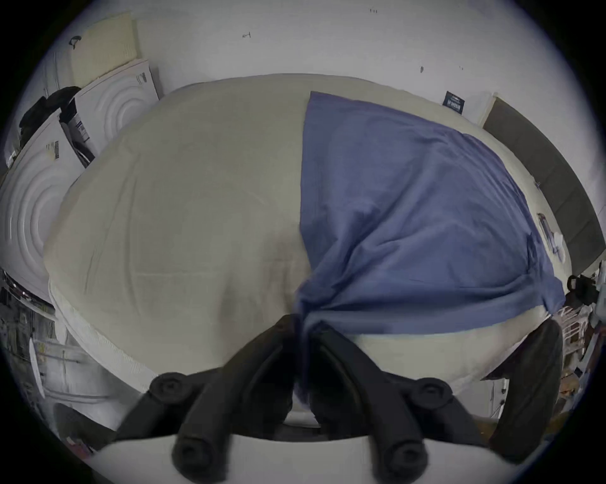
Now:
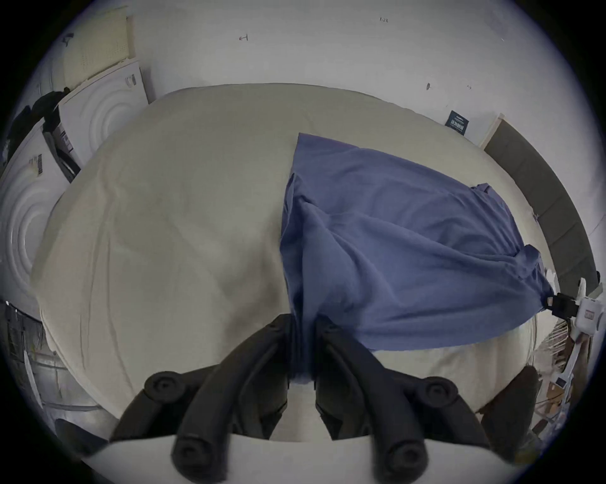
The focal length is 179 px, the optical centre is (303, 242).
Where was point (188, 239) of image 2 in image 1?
[218, 163]
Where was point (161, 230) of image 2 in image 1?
[192, 162]
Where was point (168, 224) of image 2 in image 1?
[199, 158]
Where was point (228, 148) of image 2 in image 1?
[248, 112]
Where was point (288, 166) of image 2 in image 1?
[301, 119]
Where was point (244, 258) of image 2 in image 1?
[270, 168]
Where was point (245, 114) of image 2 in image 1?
[257, 94]
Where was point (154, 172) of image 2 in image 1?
[181, 133]
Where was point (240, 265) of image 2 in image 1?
[267, 172]
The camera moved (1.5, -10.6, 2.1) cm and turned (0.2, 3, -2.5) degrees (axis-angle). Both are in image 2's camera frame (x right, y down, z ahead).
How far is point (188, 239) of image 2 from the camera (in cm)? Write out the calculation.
In image 1: (218, 163)
Lens distortion: too large to triangulate
Depth ≈ 18.0 cm
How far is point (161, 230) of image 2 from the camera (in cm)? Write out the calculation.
In image 1: (192, 162)
Lens distortion: too large to triangulate
Depth ≈ 18.1 cm
